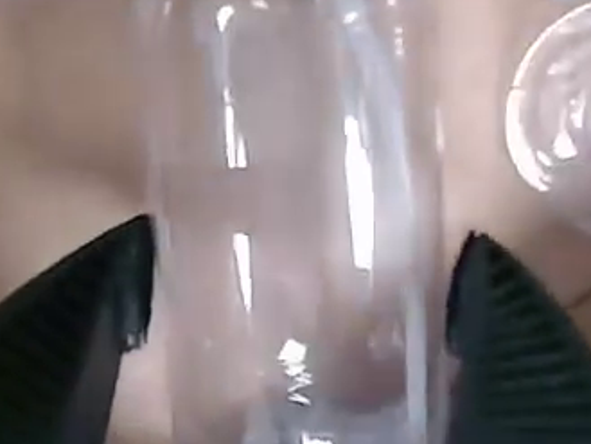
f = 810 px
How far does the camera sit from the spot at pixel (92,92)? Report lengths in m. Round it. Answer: About 0.15 m from the camera.
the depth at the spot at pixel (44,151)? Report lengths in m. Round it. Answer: Approximately 0.15 m.
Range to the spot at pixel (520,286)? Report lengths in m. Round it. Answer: I'd estimate 0.12 m.
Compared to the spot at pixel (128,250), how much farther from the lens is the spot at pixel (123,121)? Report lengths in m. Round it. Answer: Estimated 0.02 m.
